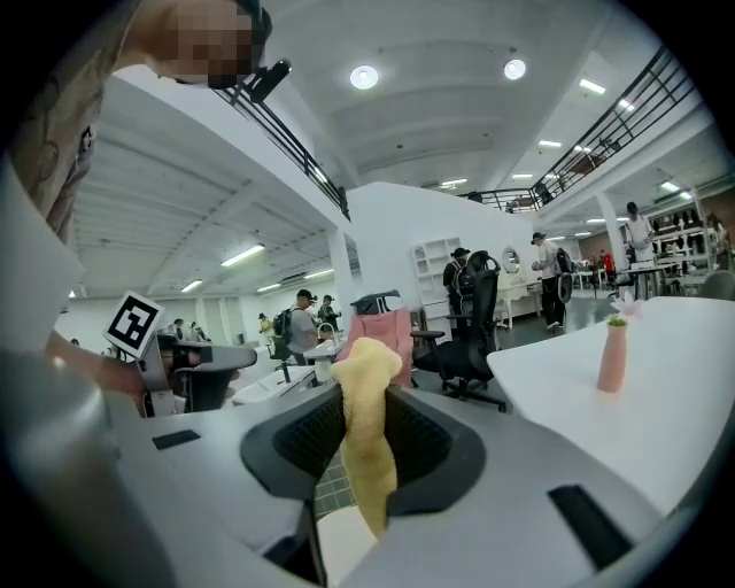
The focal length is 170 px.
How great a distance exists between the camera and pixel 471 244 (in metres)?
3.21

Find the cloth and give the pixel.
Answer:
[364, 427]

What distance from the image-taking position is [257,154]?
111.7cm

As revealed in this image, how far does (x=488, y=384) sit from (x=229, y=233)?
404.0 cm

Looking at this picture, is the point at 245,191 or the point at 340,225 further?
the point at 340,225

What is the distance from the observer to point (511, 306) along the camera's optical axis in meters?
3.06

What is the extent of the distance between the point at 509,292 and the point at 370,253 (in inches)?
116.82

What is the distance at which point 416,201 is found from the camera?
11.407 feet

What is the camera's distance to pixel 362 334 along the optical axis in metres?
1.79

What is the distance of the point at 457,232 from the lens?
3.28 m

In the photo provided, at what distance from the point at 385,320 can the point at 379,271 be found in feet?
6.43

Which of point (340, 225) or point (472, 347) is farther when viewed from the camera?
point (340, 225)

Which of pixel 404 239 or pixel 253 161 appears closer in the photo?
pixel 253 161

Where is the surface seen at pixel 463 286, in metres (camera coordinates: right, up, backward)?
(1.399, 0.151, -2.354)

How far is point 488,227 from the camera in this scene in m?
3.15

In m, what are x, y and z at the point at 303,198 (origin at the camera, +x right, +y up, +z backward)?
(-0.787, 1.195, -1.840)

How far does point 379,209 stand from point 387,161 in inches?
160.35

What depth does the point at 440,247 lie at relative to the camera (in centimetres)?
326.2
